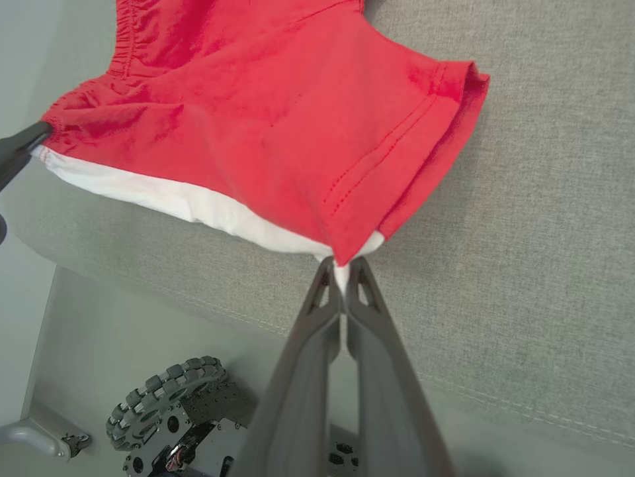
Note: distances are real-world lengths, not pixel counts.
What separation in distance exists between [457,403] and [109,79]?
0.342 m

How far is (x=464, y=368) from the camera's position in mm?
188

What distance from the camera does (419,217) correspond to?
19.5cm

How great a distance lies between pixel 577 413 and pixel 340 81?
223 mm

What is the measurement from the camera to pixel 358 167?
0.155 m

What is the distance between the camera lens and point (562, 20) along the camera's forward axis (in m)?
0.174

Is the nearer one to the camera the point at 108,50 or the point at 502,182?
the point at 502,182

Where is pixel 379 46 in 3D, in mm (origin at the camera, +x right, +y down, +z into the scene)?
(37, -114, 190)

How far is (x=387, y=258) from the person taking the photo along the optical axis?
20.2 cm

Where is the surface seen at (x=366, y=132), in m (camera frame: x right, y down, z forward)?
(0.025, -0.055, 0.167)

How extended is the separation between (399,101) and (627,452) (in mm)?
223

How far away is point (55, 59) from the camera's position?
0.379 meters

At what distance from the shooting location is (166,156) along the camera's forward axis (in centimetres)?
23.4

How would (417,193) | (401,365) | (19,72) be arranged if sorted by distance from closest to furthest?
(401,365)
(417,193)
(19,72)

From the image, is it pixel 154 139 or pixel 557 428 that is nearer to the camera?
pixel 557 428

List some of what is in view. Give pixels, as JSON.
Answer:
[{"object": "garment", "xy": [278, 112]}]

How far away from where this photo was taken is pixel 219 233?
255mm

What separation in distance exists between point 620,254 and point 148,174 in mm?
289
